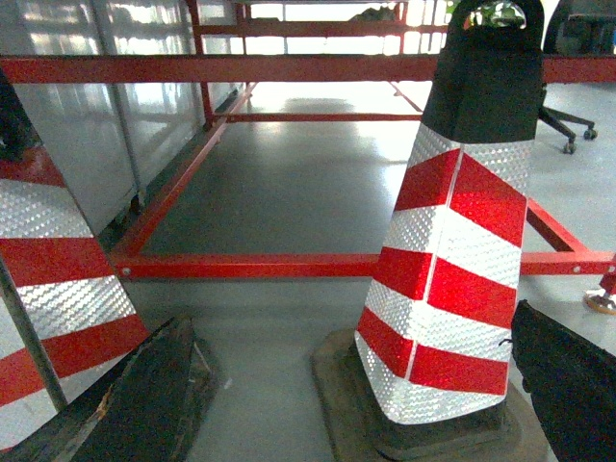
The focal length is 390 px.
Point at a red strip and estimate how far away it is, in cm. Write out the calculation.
Pixel: (35, 262)
Edges: (56, 239), (57, 282)
Size in the image = √((57 − 56)² + (282 − 239)²) = 43 px
True size ≈ 5.3 cm
Distance from the camera = focal length × true size ÷ size in the image = 390 × 5.3 ÷ 43 = 48.1 cm
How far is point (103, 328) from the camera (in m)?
0.53
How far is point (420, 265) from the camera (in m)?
0.49
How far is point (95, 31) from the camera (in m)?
1.04
